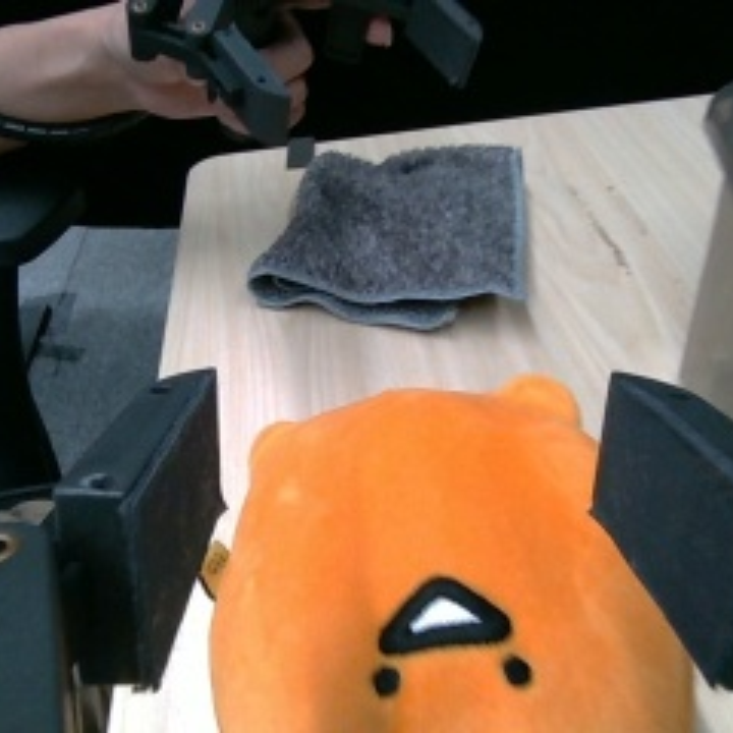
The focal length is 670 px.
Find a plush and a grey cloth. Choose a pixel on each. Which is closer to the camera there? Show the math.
Plush: at (432, 603), depth ≈ 14.1 cm
Grey cloth: at (401, 242), depth ≈ 37.2 cm
Depths: 14.1 < 37.2
Closer to the camera: plush
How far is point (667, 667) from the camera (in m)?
0.144
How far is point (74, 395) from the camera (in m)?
1.314
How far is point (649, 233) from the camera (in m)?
0.399
